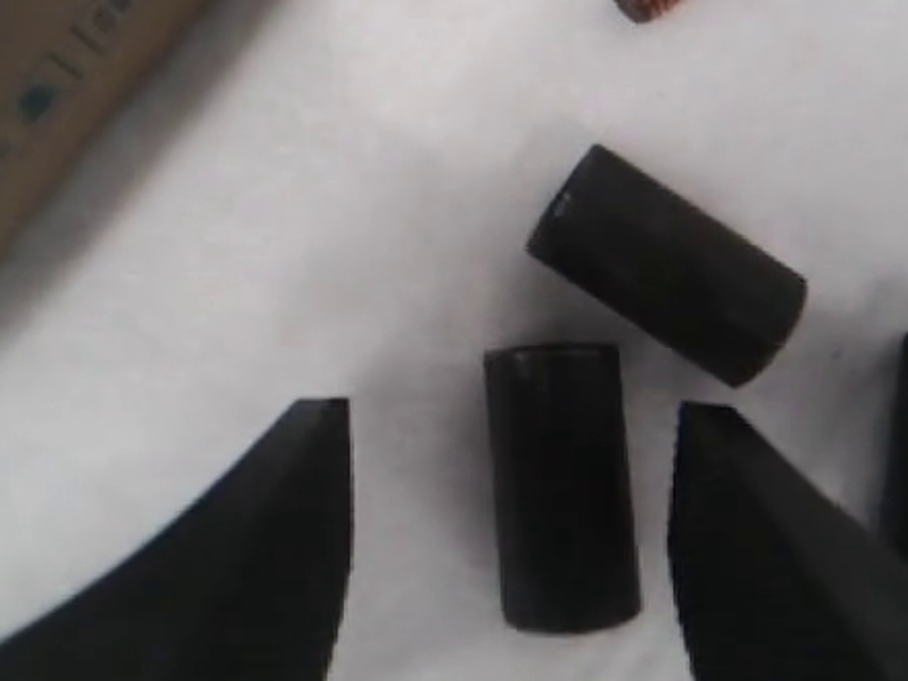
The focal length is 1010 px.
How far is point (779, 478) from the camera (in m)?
0.096
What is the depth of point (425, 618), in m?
0.131
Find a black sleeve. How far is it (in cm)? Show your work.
Position in the image: (563, 486)
Endpoints: (550, 343), (574, 634)
Size in the image = sqrt((574 - 550)^2 + (634 - 343)^2) = 292 px
Physical size ≈ 3.4 cm
Distance from the camera = focal length * physical size / size in the image = 1010 * 3.4 / 292 = 11.8 cm
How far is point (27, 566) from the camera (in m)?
0.128
